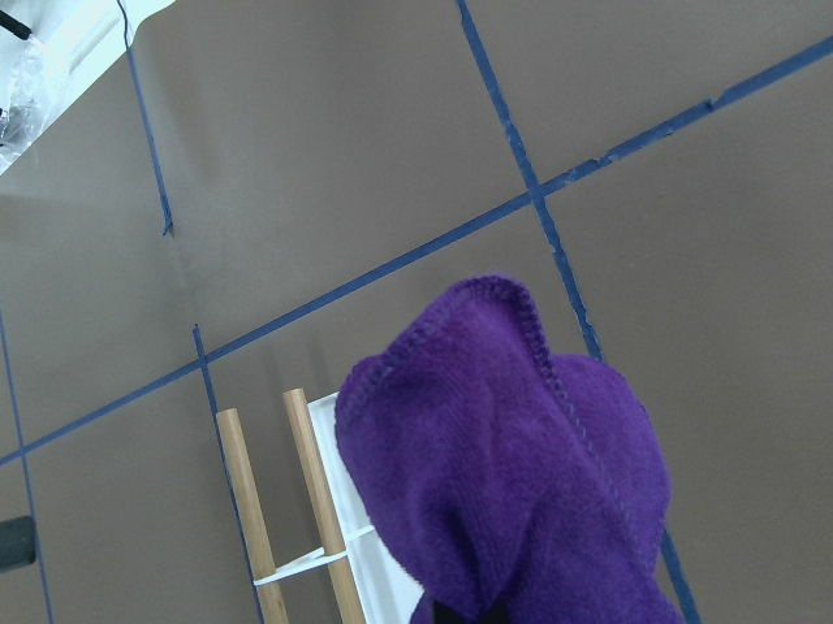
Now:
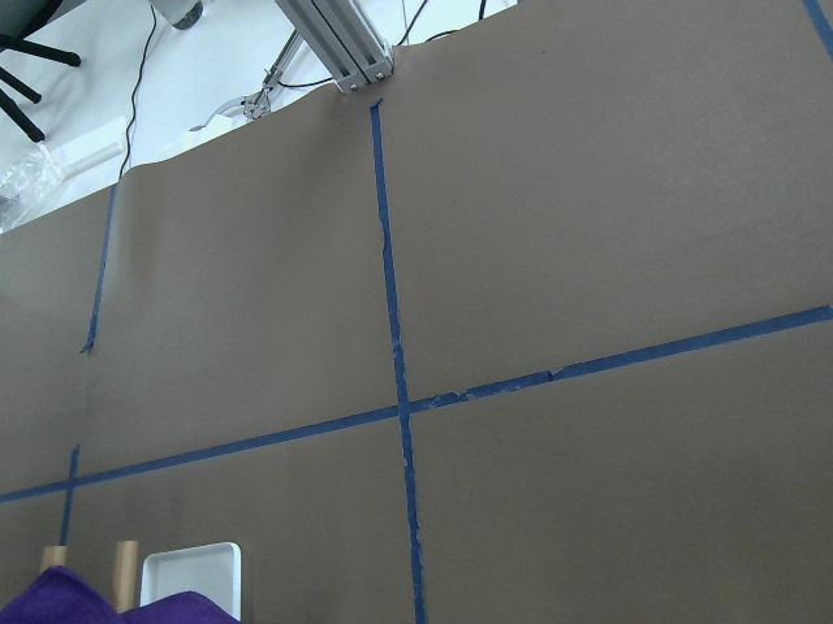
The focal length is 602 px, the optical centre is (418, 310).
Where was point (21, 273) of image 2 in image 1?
[71, 175]
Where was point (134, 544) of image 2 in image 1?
[300, 391]
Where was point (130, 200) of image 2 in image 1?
[153, 63]
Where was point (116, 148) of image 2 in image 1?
[111, 18]
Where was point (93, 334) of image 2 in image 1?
[168, 214]
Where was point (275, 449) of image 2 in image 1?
[401, 273]
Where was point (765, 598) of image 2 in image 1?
out of view
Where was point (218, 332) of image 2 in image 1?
[299, 172]
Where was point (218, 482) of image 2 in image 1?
[351, 322]
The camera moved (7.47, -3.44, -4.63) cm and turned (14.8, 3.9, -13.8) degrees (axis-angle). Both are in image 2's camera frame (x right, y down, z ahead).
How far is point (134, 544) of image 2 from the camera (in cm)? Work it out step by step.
In image 1: (300, 391)
Lens distortion: small
Without the rotation = (300, 391) rotated by (-14.8, -3.9, 13.8) degrees = (211, 521)
Parallax in x = 211 - 134 = 77 px
Pixels from centre = 211 - 418 = -207 px
Depth = (focal length × move right - pixels from centre × move ahead) / parallax = (602 × 7.47 - (-207) × (-4.63)) / 77 = (4496.94 - 958.41) / 77 = 3538.53 / 77 = 46.0 cm
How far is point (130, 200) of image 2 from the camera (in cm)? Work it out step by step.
In image 1: (153, 63)
Lens distortion: small
Without the rotation = (153, 63) rotated by (-14.8, -3.9, 13.8) degrees = (172, 169)
Parallax in x = 172 - 130 = 42 px
Pixels from centre = 172 - 418 = -246 px
Depth = (focal length × move right - pixels from centre × move ahead) / parallax = (602 × 7.47 - (-246) × (-4.63)) / 42 = (4496.94 - 1138.98) / 42 = 3357.96 / 42 = 80.0 cm
